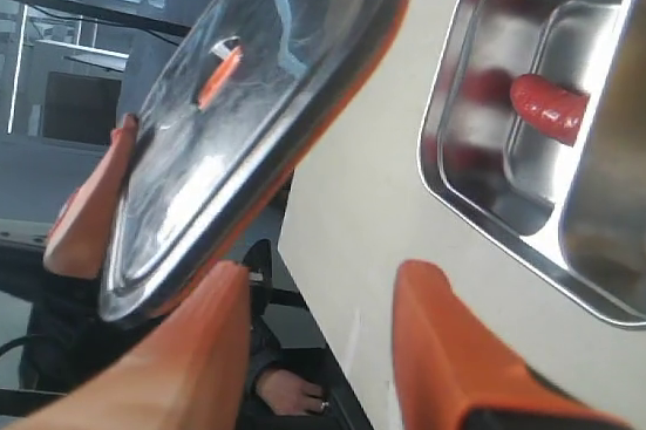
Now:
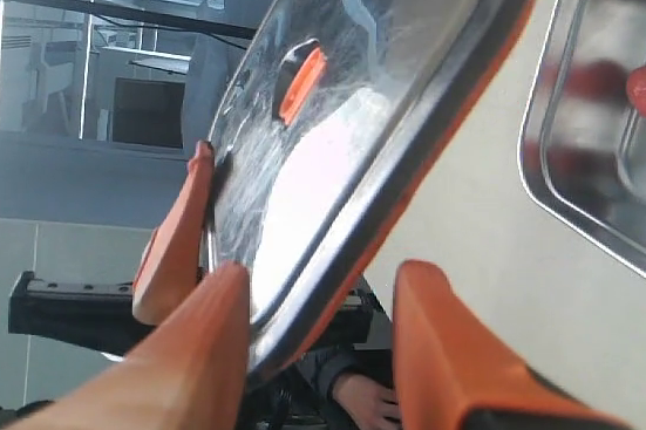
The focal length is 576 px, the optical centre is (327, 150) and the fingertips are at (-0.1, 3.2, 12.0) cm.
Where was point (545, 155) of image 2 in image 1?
[441, 151]
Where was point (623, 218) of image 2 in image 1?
[504, 208]
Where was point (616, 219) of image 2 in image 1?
[498, 209]
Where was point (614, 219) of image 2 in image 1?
[497, 209]
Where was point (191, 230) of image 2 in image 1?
[107, 194]
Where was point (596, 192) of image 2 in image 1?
[483, 185]
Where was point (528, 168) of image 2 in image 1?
[425, 162]
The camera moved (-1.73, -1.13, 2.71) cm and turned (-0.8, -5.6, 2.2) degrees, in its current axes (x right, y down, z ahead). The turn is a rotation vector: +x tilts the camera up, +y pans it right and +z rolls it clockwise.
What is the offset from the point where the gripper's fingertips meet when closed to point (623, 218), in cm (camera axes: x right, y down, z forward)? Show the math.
In image 1: (504, 208)
Lens distortion: small
Without the rotation = (504, 208) rotated by (0.8, 5.6, -2.2) degrees = (570, 194)
Shift in x = 570 - 623 = -53 px
Pixels from centre = 570 - 327 = 243 px
Depth = (focal length × move right - pixels from centre × move ahead) / shift = (576 × (-1.73) - 243 × 2.71) / (-53) = (-996.48 - 658.53) / (-53) = -1655.01 / (-53) = 31.2 cm
Right of the camera ≈ 15.8 cm
Down from the camera ≈ 3.7 cm
Offset = (right, down, depth) - fingertips = (15.8, 3.7, 31.2) - (-0.1, 3.2, 12.0) = (15.9, 0.5, 19.2) cm
Between the fingers? no
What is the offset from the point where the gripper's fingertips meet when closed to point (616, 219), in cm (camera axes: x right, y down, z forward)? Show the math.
In image 1: (498, 209)
Lens distortion: small
Without the rotation = (498, 209) rotated by (0.8, 5.6, -2.2) degrees = (563, 195)
Shift in x = 563 - 616 = -53 px
Pixels from centre = 563 - 327 = 236 px
Depth = (focal length × move right - pixels from centre × move ahead) / shift = (576 × (-1.73) - 236 × 2.71) / (-53) = (-996.48 - 639.56) / (-53) = -1636.04 / (-53) = 30.9 cm
Right of the camera ≈ 15.3 cm
Down from the camera ≈ 3.7 cm
Offset = (right, down, depth) - fingertips = (15.3, 3.7, 30.9) - (-0.1, 3.2, 12.0) = (15.4, 0.5, 18.9) cm
Between the fingers? no
